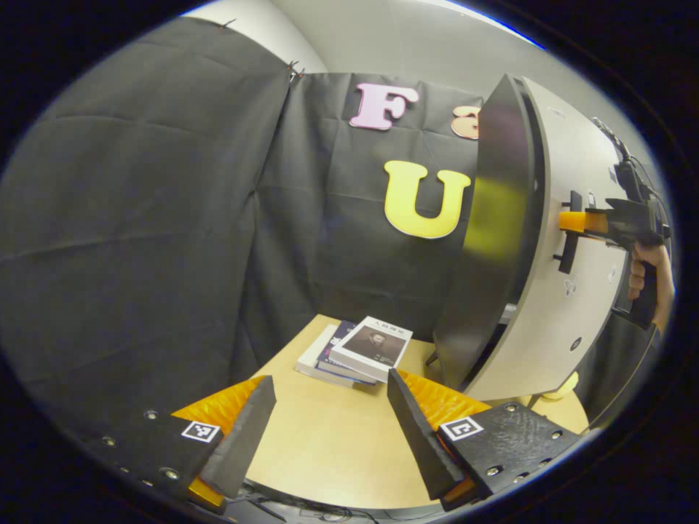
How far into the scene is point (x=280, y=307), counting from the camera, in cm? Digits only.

105.1

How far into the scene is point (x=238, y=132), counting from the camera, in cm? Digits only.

75.4

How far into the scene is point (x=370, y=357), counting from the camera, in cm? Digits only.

58.0

